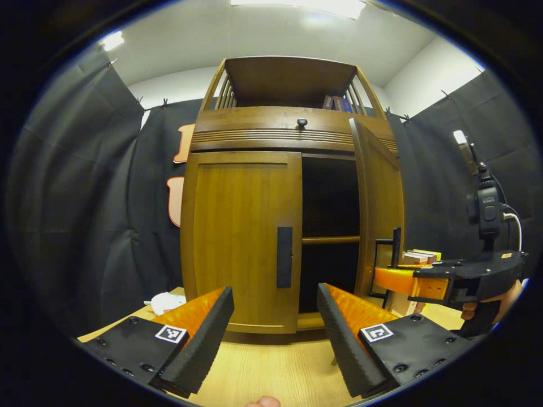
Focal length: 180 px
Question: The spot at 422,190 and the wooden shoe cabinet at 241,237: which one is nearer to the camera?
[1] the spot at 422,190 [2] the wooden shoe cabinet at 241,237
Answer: 2

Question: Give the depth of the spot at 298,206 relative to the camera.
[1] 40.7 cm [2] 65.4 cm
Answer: 1

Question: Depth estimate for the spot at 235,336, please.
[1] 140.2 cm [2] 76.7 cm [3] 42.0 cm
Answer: 3

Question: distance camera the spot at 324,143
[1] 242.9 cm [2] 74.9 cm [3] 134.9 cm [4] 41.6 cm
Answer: 4

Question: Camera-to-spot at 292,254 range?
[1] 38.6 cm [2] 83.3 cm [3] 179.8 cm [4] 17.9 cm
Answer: 1

